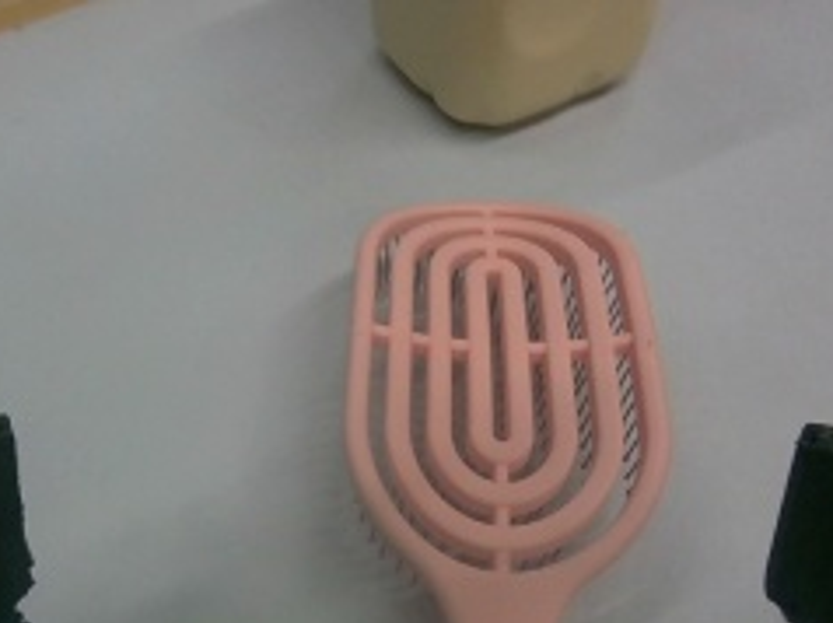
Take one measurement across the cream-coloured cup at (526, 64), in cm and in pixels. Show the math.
True size ≈ 8.6 cm
Edges: (393, 64), (635, 64)
Apparent size = 635 - 393 = 242 px
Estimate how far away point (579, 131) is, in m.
0.271
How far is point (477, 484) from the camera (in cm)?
16.8
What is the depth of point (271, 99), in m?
0.296
